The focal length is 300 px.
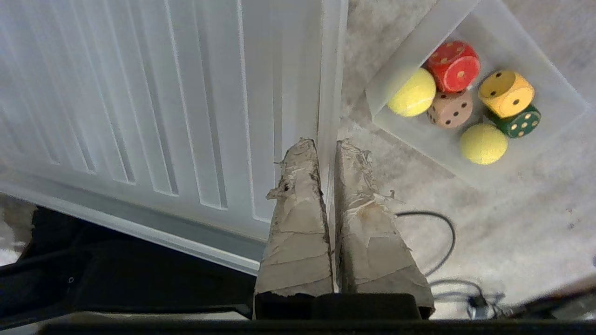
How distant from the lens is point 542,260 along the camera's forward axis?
2.709ft

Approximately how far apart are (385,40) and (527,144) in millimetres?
279

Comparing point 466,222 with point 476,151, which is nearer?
point 476,151

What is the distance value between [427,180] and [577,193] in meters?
0.38

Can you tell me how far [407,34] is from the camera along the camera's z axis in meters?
0.39

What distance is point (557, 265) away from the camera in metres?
0.86

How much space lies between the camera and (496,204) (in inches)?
24.72

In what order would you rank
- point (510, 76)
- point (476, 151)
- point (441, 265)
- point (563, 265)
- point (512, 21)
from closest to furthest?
point (512, 21) < point (510, 76) < point (476, 151) < point (441, 265) < point (563, 265)

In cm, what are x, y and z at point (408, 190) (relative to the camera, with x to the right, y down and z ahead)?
(21.1, 4.2, 57.0)

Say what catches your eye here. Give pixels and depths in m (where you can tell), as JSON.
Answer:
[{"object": "yellow die", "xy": [506, 92], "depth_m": 0.397}, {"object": "thin black cable", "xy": [453, 235]}, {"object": "tan wooden die", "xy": [450, 109], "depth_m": 0.406}, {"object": "red die", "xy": [454, 65], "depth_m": 0.367}, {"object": "small shallow clear plastic box", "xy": [550, 111]}, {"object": "dark green die", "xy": [519, 123], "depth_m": 0.432}]

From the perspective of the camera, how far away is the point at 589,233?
2.492ft

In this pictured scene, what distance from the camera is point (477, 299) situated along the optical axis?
0.93m

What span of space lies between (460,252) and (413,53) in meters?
0.58

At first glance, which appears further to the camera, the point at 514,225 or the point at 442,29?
the point at 514,225

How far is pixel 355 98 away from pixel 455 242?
48.5 cm

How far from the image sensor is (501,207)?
0.64 meters

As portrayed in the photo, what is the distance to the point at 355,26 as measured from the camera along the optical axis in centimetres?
37.0

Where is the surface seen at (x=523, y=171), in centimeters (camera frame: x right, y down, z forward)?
(43.8, 0.6, 57.2)
